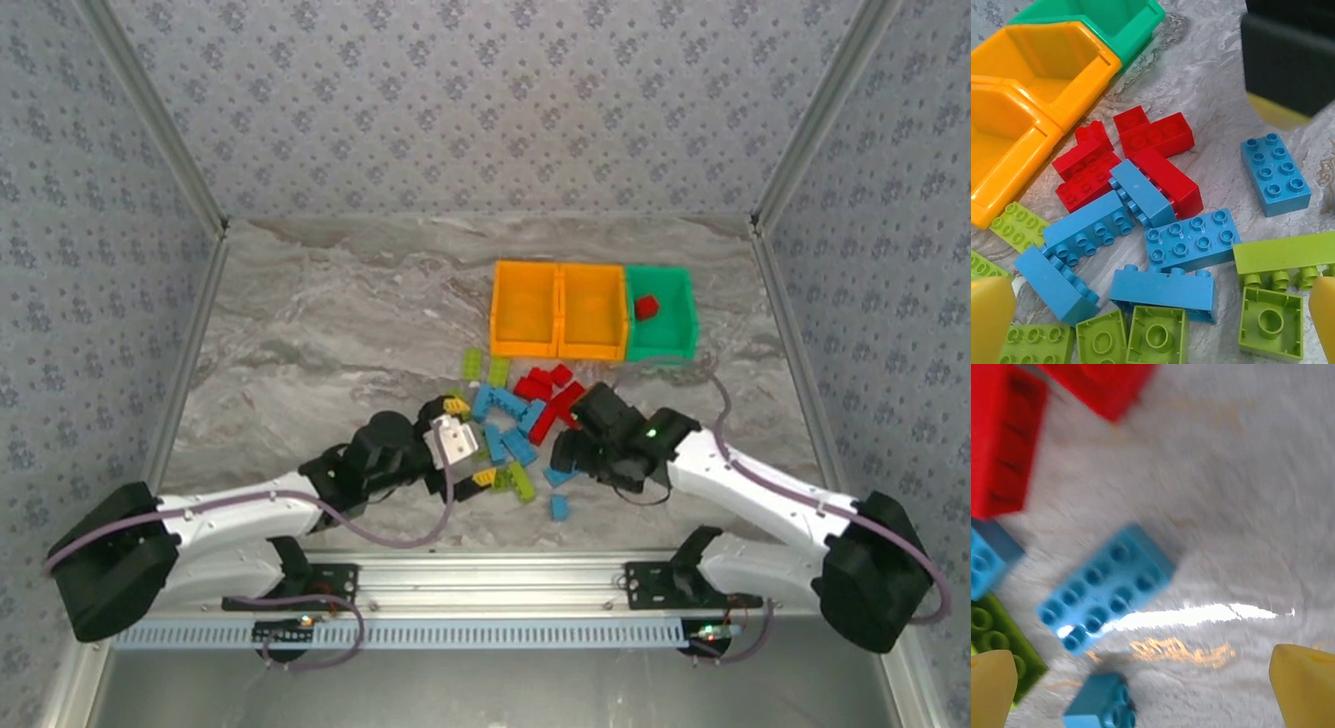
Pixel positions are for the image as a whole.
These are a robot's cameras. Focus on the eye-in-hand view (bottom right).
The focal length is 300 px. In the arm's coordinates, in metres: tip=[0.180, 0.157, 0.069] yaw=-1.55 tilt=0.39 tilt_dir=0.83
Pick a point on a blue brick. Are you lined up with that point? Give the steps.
Blue brick: at (1108, 594)
Spot straight below the gripper: (1175, 600)
Offset right in the image ≈ -0.026 m
Offset up in the image ≈ 0.009 m
Image right, in the arm's axes = (cos(yaw), sin(yaw)) = (cos(-1.55), sin(-1.55)) = (0.021, -1.000)
Image up, in the arm's axes = (-sin(yaw), cos(yaw)) = (1.000, 0.021)
Move = offset right × image right + offset up × image up = -0.026 × (0.021, -1.000) + 0.009 × (1.000, 0.021) = (0.008, 0.026) m
New position = tip + move = (0.180, 0.157) + (0.008, 0.026) = (0.188, 0.183) m
Distance to move = √(0.008² + 0.026²) = 0.027 m
Lined up (within 0.02 m)? 0.027 ≥ 0.02, so no
